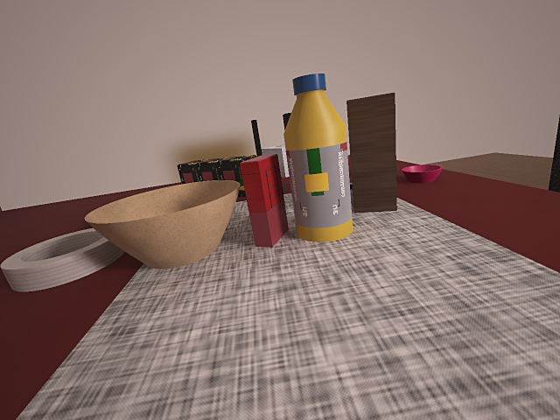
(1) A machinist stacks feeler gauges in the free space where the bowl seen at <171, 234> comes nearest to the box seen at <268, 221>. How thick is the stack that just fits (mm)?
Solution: 8
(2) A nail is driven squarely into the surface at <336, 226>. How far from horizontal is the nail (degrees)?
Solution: 1
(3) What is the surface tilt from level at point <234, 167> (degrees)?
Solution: 90
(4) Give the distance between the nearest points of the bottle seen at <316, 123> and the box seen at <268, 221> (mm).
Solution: 11
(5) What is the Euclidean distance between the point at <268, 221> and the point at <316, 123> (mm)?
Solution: 100
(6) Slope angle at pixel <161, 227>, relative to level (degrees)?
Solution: 65
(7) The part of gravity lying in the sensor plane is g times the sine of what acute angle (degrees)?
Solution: 73
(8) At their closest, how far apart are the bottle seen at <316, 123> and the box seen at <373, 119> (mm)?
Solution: 30
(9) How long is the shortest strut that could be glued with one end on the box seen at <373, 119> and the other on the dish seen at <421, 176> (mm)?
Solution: 39
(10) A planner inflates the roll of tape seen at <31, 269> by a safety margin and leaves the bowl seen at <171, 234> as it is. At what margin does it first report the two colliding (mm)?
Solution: 21
